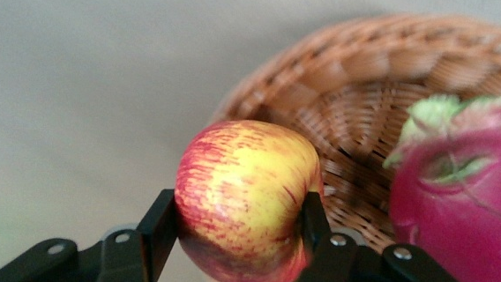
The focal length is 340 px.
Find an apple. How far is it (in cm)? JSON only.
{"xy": [247, 174], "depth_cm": 13.5}
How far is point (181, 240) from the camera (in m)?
0.149
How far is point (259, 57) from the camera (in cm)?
25.1
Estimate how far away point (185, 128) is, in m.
0.274
